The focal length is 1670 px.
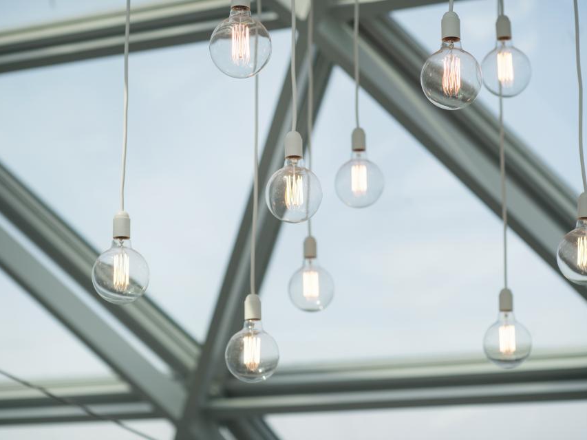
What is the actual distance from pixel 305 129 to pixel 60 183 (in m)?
2.05

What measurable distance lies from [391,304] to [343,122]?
1138mm

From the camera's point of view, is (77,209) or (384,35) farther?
(77,209)

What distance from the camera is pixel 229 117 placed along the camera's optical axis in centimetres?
887

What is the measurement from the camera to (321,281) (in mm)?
5343

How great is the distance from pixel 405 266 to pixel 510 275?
62cm

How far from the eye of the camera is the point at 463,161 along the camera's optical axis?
7.65m

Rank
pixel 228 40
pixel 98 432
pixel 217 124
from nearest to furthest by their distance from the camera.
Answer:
pixel 228 40 → pixel 217 124 → pixel 98 432

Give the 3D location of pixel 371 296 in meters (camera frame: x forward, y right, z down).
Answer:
(9.21, 0.43, 0.42)

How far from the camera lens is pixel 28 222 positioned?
974 cm

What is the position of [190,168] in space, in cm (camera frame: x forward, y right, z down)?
(919, -56, -28)

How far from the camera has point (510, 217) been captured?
25.3 feet

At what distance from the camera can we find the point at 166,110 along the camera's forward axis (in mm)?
8904

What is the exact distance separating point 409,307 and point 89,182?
198cm

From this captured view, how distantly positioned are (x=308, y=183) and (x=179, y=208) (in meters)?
5.52

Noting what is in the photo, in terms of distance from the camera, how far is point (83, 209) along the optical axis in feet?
32.0

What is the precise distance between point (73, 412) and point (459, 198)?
138 inches

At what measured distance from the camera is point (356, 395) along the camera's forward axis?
9.57m

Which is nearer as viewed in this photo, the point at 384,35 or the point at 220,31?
the point at 220,31

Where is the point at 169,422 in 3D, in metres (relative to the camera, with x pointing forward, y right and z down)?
(10.29, -0.76, 1.25)

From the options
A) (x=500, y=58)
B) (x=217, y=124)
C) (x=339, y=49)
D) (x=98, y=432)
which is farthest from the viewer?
(x=98, y=432)

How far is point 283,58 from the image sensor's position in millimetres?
8167

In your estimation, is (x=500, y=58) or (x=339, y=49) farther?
(x=339, y=49)
